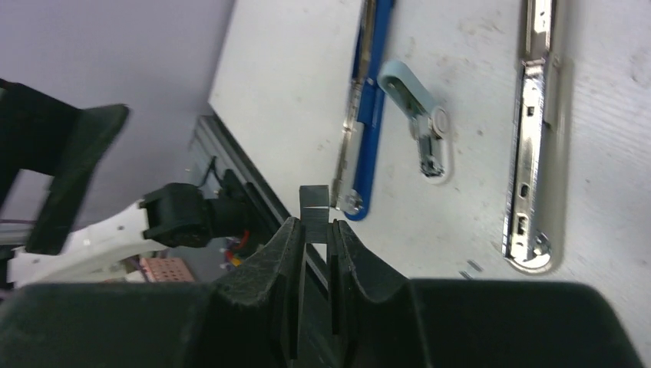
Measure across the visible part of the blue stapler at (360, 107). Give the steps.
Actual size ≈ 3.6 cm
Opposite edges: (347, 106), (382, 111)
Size in the image = √((382 - 347)² + (111 - 106)²) = 35 px
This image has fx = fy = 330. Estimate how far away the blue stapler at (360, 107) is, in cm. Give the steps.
Distance from the camera = focal length × actual size / size in the image = 330 × 3.6 / 35 = 33.9 cm
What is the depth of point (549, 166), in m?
0.227
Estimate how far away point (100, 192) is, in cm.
70.7
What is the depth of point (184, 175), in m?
0.789
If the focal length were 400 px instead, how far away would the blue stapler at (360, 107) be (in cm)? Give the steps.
Distance from the camera = focal length × actual size / size in the image = 400 × 3.6 / 35 = 41.1 cm
